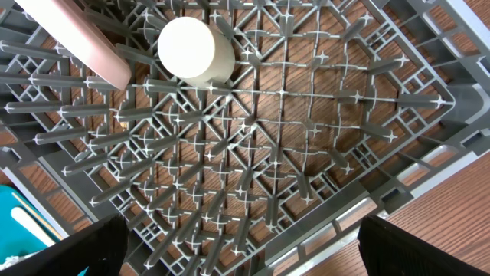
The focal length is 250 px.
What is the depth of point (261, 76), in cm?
33.8
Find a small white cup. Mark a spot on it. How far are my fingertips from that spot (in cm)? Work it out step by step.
Where the fingertips would meet: at (242, 228), depth ~ 9.5 cm
Small white cup: at (196, 54), depth ~ 23.9 cm
Forward = object depth - fingertip depth = 23.9 - 9.5 = 14.4 cm
Right of the fingertips ~ -4.5 cm
Down from the fingertips ~ -11.5 cm
Distance = sqrt(forward**2 + right**2 + down**2) = sqrt(14.4**2 + (-4.5)**2 + (-11.5)**2) = 19.0 cm
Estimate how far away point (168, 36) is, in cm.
23.8
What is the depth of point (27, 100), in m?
0.39
